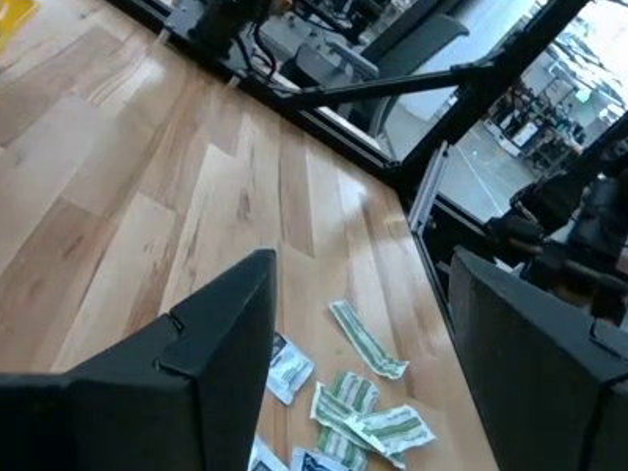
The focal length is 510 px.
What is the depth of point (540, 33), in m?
0.684
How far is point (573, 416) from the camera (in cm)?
6.4
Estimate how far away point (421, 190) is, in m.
0.773
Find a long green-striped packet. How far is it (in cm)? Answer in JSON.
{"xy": [354, 388], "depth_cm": 38.5}
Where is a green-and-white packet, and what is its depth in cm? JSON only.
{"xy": [388, 368], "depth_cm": 43.8}
